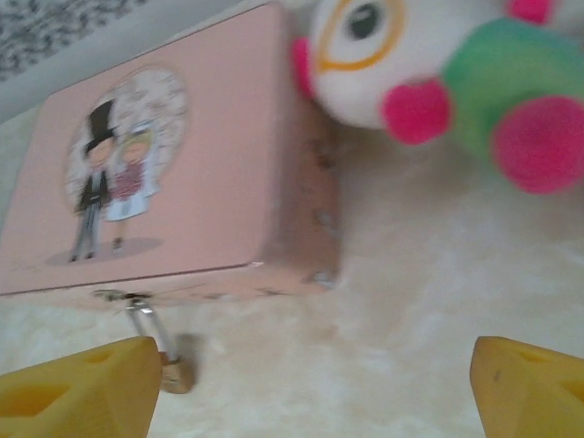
Input: Question for the scene: gripper goes 9 inches ahead in its facing direction — is the padlock located at (176,373) still beyond it?
Output: no
Input: In which lateral direction, left or right, does the padlock located at (176,373) sit relative to the gripper? Answer in a sentence.
Output: To line up with the padlock located at (176,373), the gripper must shift left.
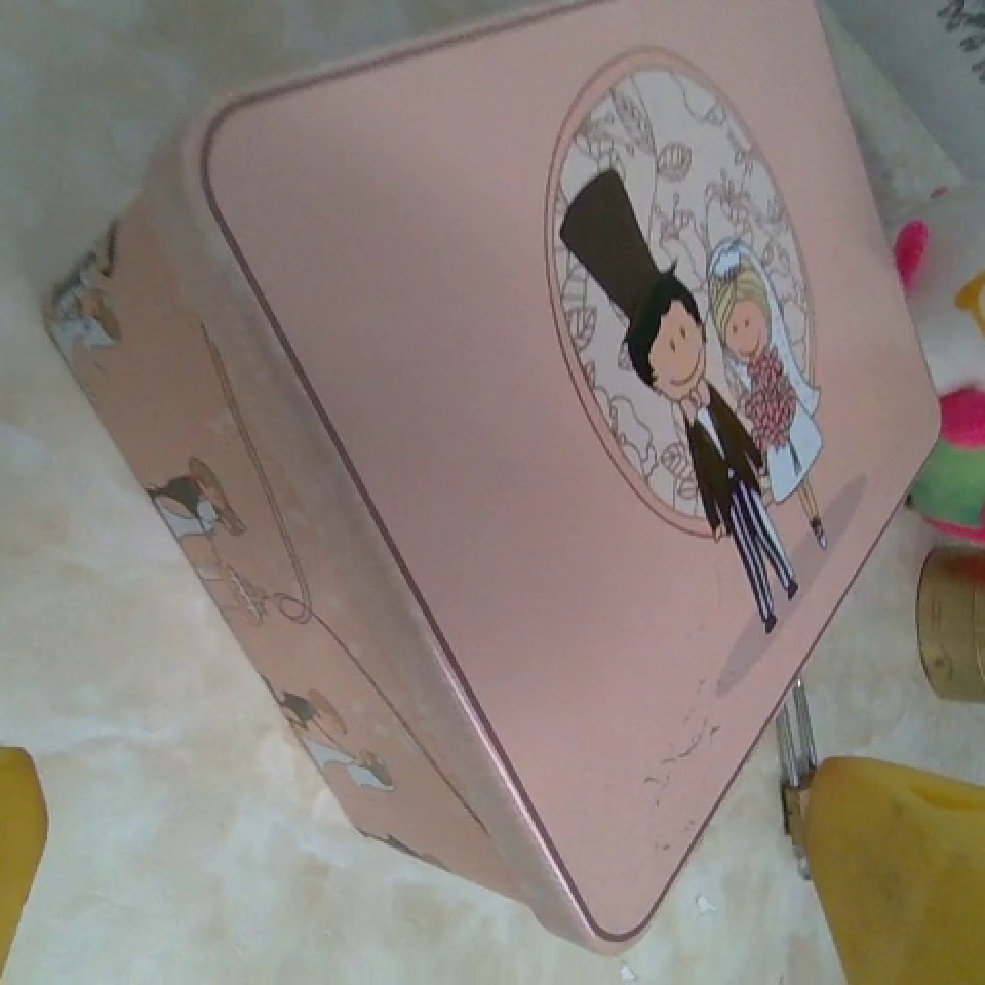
Input: Question for the scene: gripper goes 20 inches ahead in its facing direction — is the pink-and-green plush still beyond it?
Output: no
Input: In which lateral direction, left or right, does the pink-and-green plush sit relative to the gripper? Answer in a sentence.
Output: To line up with the pink-and-green plush, the gripper must shift right.
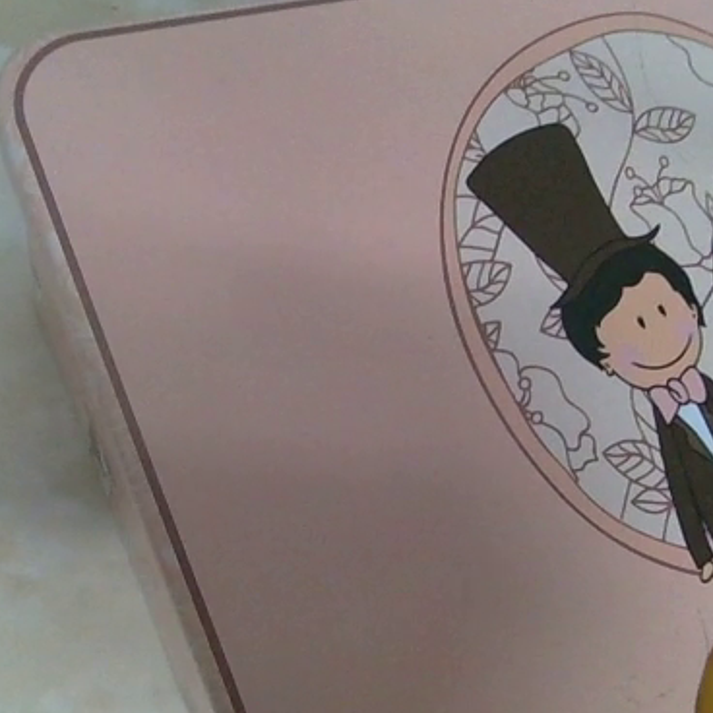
Input: Question for the scene: gripper goes 2 inches ahead in its facing direction — is the pink rectangular wedding-print tin located at (289,413) still beyond it?
Output: no
